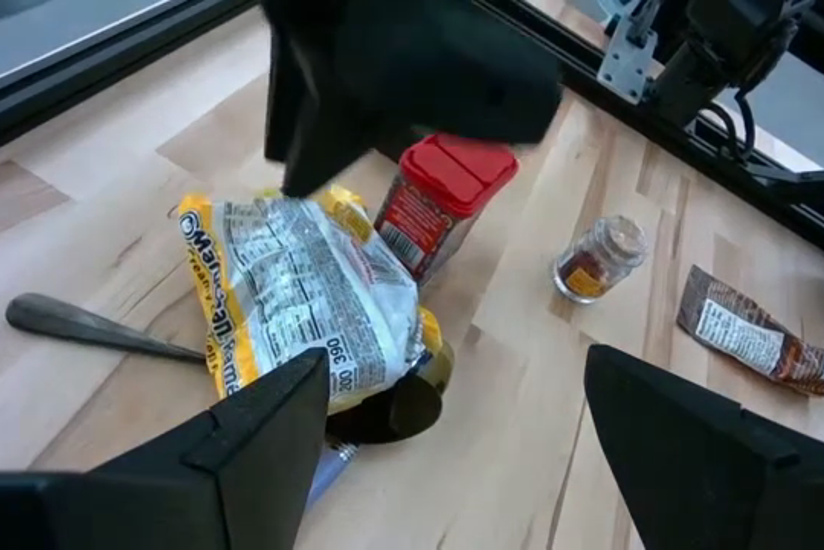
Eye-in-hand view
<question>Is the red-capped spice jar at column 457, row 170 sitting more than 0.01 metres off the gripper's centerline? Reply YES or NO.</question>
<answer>YES</answer>
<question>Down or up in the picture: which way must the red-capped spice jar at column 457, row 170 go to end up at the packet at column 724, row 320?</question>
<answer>Down</answer>
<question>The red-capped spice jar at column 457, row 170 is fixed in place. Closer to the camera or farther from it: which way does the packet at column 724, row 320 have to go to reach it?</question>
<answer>Closer</answer>
